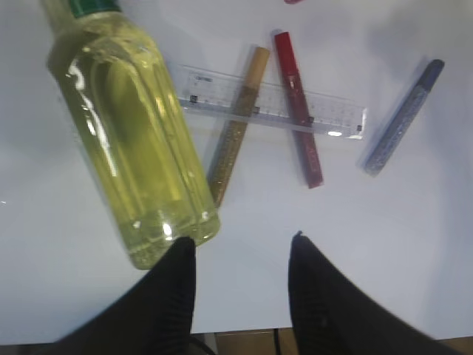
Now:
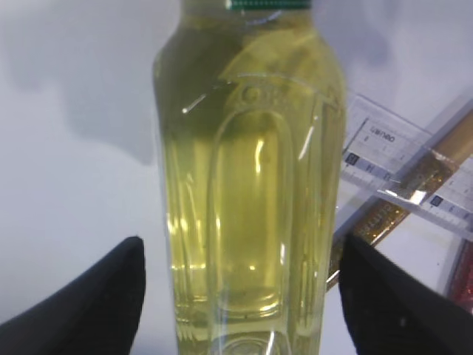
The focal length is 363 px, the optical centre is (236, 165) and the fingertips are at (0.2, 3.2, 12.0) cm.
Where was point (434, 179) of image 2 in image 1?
[248, 96]
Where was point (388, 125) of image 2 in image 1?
[204, 74]
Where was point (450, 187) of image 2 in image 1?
[261, 99]
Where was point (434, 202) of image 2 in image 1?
[256, 111]
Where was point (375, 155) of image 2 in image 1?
[206, 92]
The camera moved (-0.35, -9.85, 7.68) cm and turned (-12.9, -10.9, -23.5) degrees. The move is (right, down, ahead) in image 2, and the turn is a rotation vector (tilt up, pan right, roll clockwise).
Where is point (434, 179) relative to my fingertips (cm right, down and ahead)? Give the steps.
In image 1: (248, 96)
Lens distortion: small
Without the rotation = (248, 96) rotated by (12.9, 10.9, 23.5) degrees = (368, 31)
Parallax in y = 31 − 179 = -148 px
Pixels from centre = 31 − 165 = -134 px
Depth = (focal length × move down − pixels from centre × move ahead) / parallax = (363 × (-9.85) − (-134) × 7.68) / (-148) = (-3575.55 − (-1029.12)) / (-148) = -2546.43 / (-148) = 17.2 cm
Right of the camera = (x − centre x) × depth / focal length = (434 − 236) × 17.2 / 363 = 9.4 cm
Down from the camera = (y − centre y) × depth / focal length = (179 − 165) × 17.2 / 363 = 0.7 cm
From the fingertips = (right, down, depth) − fingertips = (9.4, 0.7, 17.2) − (0.2, 3.2, 12.0) = (9.2, -2.5, 5.2) cm
Between the fingers? no
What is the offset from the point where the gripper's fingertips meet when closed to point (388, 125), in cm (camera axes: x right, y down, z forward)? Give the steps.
In image 1: (204, 74)
Lens distortion: small
Without the rotation = (204, 74) rotated by (12.9, 10.9, 23.5) degrees = (333, -10)
Parallax in y = -10 − 125 = -135 px
Pixels from centre = -10 − 165 = -175 px
Depth = (focal length × move down − pixels from centre × move ahead) / parallax = (363 × (-9.85) − (-175) × 7.68) / (-135) = (-3575.55 − (-1344)) / (-135) = -2231.55 / (-135) = 16.5 cm
Right of the camera = (x − centre x) × depth / focal length = (388 − 236) × 16.5 / 363 = 6.9 cm
Down from the camera = (y − centre y) × depth / focal length = (125 − 165) × 16.5 / 363 = -1.8 cm
From the fingertips = (right, down, depth) − fingertips = (6.9, -1.8, 16.5) − (0.2, 3.2, 12.0) = (6.7, -5.0, 4.5) cm
Between the fingers? no
